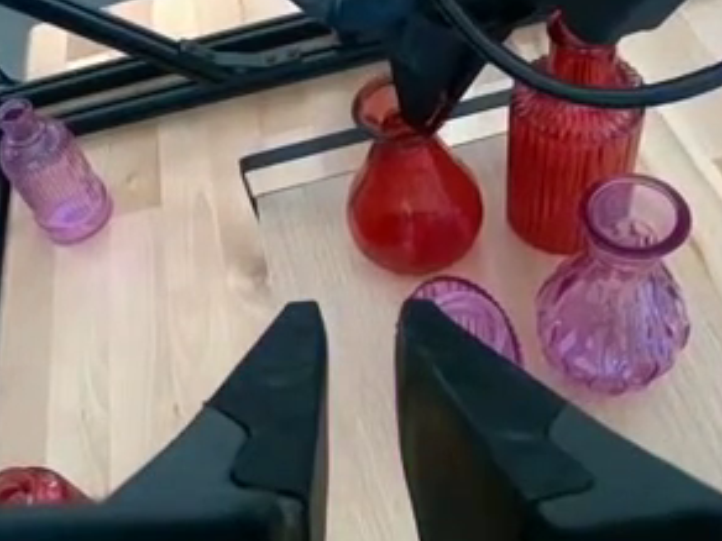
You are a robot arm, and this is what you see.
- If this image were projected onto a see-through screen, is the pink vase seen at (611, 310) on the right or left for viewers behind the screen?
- Left
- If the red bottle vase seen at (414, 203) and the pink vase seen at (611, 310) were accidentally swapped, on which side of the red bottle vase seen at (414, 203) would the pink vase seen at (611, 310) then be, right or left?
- Left
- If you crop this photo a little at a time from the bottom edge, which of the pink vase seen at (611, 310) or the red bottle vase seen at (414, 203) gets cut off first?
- The pink vase
